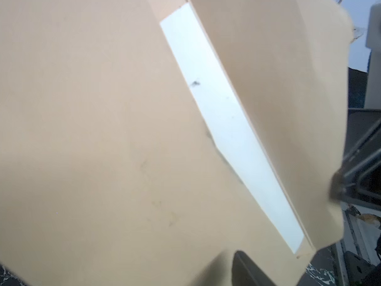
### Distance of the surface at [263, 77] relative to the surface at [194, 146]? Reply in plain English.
Measured in 3D, the distance from the surface at [194, 146] to the surface at [263, 77] is 46 millimeters.

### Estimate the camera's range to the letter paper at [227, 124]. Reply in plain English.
From where the picture was taken, the letter paper at [227, 124] is about 96 millimeters away.

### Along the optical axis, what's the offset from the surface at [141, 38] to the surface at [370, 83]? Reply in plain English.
Relative to the surface at [141, 38], the surface at [370, 83] is further back by 119 millimeters.

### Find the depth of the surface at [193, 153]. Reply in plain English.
Looking through the camera, the surface at [193, 153] is about 85 millimeters away.

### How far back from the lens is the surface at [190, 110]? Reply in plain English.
Looking through the camera, the surface at [190, 110] is about 83 millimeters away.

